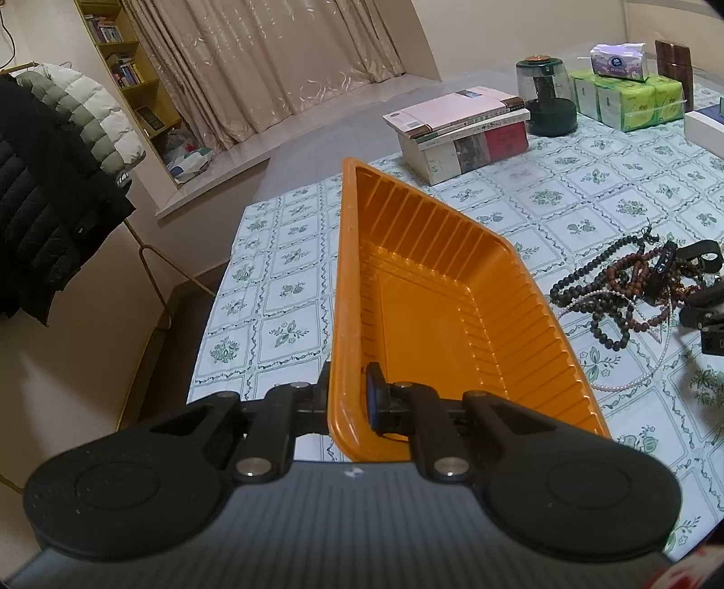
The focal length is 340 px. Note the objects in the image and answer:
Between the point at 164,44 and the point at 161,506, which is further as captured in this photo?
the point at 164,44

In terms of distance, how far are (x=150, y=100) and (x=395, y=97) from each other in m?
1.695

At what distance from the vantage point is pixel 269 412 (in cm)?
8.4

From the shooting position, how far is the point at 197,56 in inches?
62.12

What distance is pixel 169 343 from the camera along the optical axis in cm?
148.3

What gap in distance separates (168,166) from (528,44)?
6.537ft

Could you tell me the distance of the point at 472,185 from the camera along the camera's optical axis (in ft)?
1.715

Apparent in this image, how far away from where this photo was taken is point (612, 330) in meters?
0.252

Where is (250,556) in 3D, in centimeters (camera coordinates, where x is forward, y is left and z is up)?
(3.6, 1.5, -4.0)

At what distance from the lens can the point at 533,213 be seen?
41.5 cm

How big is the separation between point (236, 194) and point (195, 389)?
4.140ft

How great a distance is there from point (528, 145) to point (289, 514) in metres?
0.683

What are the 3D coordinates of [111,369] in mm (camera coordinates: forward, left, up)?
(1109, 1009, -342)

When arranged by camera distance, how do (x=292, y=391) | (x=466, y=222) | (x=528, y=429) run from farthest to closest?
1. (x=466, y=222)
2. (x=292, y=391)
3. (x=528, y=429)

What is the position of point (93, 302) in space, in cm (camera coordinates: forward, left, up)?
(108.7, 107.4, -6.5)

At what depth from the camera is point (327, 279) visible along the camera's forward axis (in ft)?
1.551

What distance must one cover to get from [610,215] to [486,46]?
1.239 m

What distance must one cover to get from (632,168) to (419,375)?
0.516 meters

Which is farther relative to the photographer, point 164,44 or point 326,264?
point 164,44

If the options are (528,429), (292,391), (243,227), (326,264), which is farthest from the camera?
(243,227)

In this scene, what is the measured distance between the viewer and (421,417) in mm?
82

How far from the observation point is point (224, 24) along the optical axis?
1481 mm

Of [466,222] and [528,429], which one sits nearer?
[528,429]
